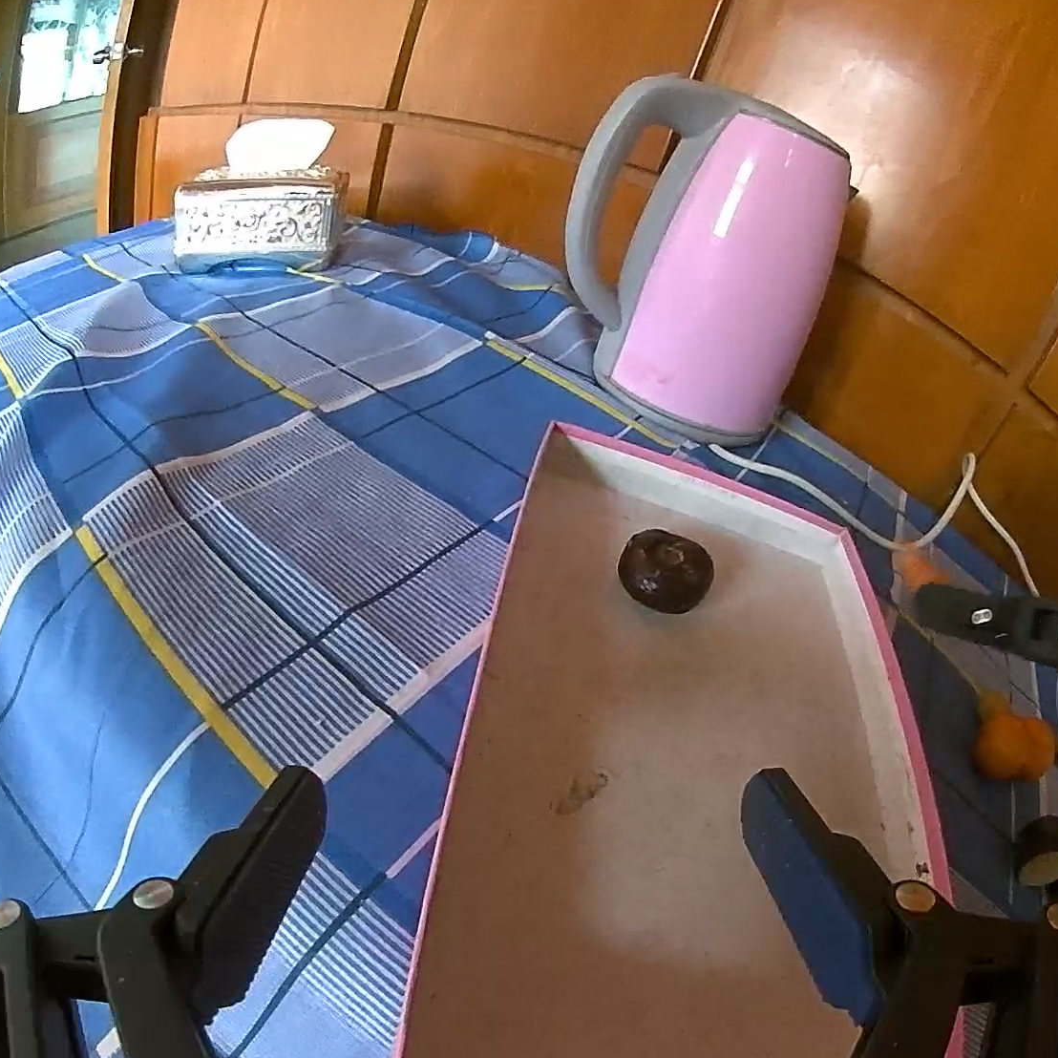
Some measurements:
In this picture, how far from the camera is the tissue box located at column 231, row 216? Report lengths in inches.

The camera is 16.2 in from the tissue box located at column 231, row 216.

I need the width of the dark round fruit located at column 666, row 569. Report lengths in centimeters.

Just about 4.2 cm.

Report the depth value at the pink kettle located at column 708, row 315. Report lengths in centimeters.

It's 33.1 cm away.

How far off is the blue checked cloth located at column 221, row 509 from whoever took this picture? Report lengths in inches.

Around 9.4 in.

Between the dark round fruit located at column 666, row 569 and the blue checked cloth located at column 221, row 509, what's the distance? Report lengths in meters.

Best guess: 0.203 m.

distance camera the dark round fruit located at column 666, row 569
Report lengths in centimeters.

The dark round fruit located at column 666, row 569 sits about 24.9 cm away.

